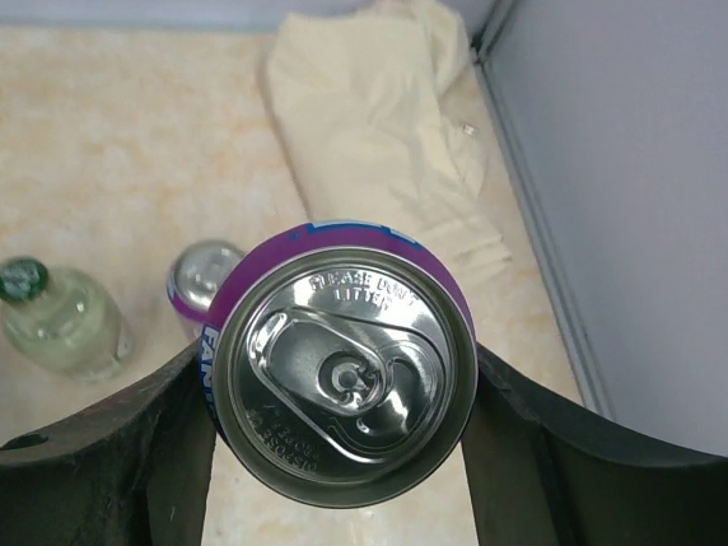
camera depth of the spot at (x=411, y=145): 21 inches
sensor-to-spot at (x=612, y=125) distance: 20 inches
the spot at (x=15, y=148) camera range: 19 inches
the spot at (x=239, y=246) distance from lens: 19 inches
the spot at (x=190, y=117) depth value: 21 inches
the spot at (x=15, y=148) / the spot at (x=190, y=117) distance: 7 inches
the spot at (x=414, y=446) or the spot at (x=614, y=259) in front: the spot at (x=414, y=446)
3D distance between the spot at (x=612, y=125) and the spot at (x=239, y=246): 15 inches
